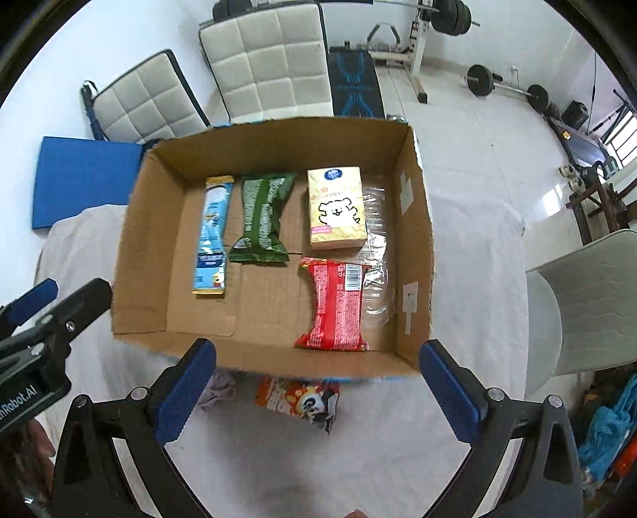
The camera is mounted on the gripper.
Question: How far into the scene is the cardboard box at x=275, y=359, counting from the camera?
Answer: 23 cm or so.

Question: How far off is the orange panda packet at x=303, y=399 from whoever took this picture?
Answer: Approximately 25 cm.

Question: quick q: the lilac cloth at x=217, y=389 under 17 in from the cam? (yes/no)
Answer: Yes.

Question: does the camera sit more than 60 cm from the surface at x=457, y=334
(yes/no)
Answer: No.

